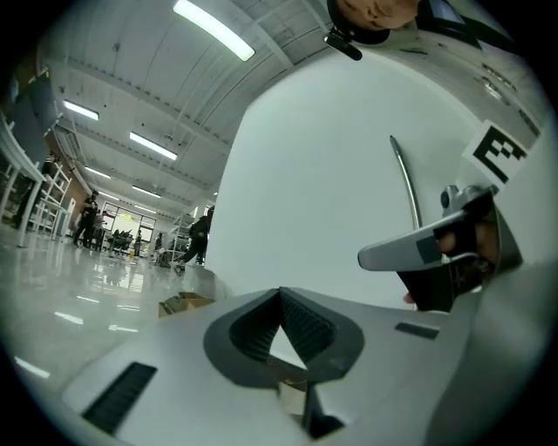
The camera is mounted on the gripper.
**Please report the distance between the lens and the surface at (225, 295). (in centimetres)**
Approximately 56.7 centimetres.

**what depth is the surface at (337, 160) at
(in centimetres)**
41.9 centimetres, roughly.

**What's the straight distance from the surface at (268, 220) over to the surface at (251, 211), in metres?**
That's roughly 0.133 metres.

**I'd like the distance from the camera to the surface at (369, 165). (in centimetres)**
Close to 34.5 centimetres.

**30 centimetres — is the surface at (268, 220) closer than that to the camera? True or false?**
False

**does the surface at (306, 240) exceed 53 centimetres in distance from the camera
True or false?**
False

